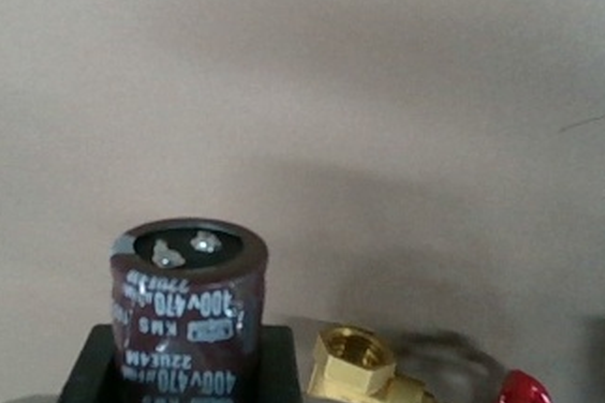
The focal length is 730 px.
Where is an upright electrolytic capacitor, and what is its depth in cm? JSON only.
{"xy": [186, 381], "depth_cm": 12.8}
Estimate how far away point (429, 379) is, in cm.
25.2
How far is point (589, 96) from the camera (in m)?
0.226
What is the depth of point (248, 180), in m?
0.243
